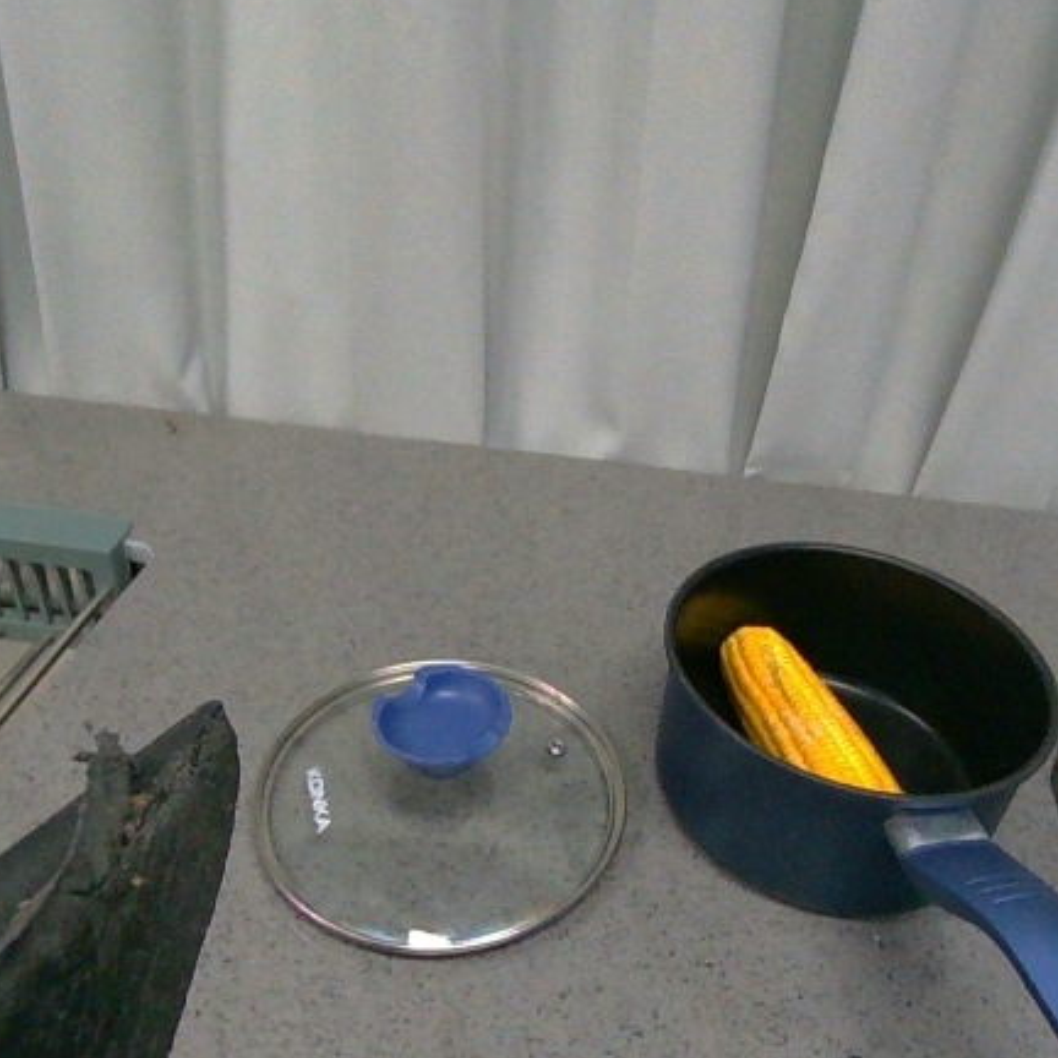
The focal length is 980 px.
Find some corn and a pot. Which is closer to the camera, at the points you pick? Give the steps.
Corn: at (797, 718), depth ≈ 42.7 cm
Pot: at (931, 669), depth ≈ 49.0 cm
Compare the depths: 42.7 < 49.0
Closer: corn
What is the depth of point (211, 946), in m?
0.384
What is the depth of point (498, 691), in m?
0.438
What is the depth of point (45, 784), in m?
0.451
